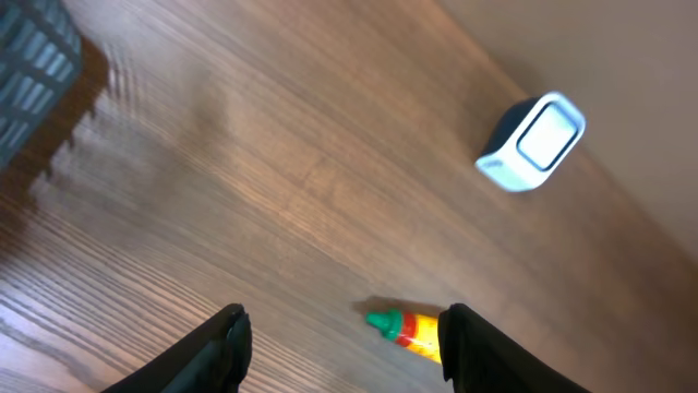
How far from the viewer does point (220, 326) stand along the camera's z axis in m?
0.08

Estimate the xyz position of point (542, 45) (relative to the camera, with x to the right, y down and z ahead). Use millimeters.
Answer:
(261, -206, 477)

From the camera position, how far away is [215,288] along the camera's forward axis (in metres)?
0.42

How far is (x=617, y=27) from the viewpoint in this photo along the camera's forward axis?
401mm

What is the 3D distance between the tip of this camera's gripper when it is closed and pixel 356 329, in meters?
0.40

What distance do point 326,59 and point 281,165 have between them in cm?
15.2

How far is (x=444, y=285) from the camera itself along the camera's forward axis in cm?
51.8

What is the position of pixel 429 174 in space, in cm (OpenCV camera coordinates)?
(11.4, -3.3, 51.1)

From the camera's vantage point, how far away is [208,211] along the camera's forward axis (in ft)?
1.36

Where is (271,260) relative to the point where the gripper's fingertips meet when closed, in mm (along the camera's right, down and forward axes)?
(-97, 44, 343)

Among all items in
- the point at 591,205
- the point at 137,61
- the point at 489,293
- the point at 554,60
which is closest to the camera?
the point at 137,61

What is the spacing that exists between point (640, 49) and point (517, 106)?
0.15m

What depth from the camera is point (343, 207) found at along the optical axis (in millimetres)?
469

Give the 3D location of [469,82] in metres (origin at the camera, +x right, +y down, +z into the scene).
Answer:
(0.180, -0.174, 0.534)

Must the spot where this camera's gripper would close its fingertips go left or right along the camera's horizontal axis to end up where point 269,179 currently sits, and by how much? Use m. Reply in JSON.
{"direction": "left", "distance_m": 0.098}

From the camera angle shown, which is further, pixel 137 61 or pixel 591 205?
pixel 591 205

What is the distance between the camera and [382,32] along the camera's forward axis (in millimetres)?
489

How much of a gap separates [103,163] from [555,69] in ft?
1.94

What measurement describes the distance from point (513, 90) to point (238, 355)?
1.939ft

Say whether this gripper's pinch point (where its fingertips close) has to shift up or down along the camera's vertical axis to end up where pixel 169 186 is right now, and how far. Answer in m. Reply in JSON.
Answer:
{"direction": "up", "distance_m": 0.046}

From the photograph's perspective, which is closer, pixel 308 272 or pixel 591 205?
pixel 308 272

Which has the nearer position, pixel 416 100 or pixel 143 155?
pixel 143 155

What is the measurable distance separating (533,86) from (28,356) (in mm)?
728

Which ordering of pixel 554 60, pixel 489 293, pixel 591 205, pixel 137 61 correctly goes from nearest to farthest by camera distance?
pixel 137 61, pixel 554 60, pixel 489 293, pixel 591 205

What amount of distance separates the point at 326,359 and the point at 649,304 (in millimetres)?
631

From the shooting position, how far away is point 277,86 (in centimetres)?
44.4

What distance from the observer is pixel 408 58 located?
0.50m
